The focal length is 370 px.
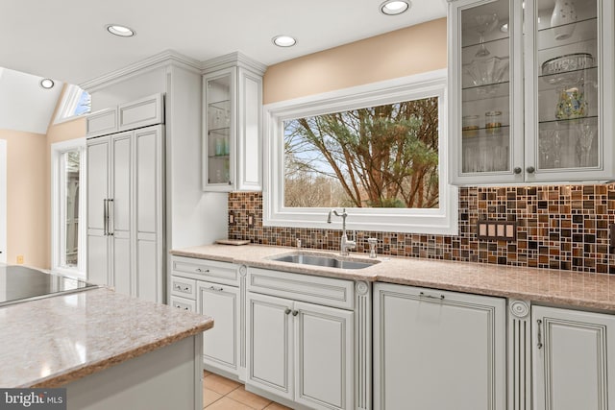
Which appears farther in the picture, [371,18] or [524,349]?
[371,18]

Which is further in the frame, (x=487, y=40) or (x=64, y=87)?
(x=64, y=87)

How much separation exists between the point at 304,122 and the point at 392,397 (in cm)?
219

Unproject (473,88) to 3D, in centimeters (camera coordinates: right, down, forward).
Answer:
(91, -64, 203)

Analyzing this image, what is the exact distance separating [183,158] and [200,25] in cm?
107

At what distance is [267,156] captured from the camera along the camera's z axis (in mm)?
3268

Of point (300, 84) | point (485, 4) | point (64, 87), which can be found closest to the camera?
point (485, 4)

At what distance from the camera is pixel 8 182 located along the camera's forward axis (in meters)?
5.21

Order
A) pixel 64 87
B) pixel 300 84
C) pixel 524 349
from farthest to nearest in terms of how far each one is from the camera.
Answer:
pixel 64 87, pixel 300 84, pixel 524 349

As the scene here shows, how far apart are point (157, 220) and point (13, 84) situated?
382 cm

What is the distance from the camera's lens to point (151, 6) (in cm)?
231

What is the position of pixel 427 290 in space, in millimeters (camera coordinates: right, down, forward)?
(600, 429, 1852)

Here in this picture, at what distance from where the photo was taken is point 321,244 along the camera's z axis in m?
2.96

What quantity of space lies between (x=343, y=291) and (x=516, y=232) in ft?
3.63

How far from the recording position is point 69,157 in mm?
5480

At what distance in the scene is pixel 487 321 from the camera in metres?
1.71

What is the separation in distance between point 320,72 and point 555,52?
5.39ft

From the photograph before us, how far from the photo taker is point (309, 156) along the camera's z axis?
3.21 meters

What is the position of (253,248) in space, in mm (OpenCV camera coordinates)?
(-455, 363, 3094)

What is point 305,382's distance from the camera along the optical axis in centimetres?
222

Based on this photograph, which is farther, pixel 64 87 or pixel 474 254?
pixel 64 87

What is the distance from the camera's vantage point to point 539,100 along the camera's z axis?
187cm

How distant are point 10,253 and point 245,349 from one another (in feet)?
15.3
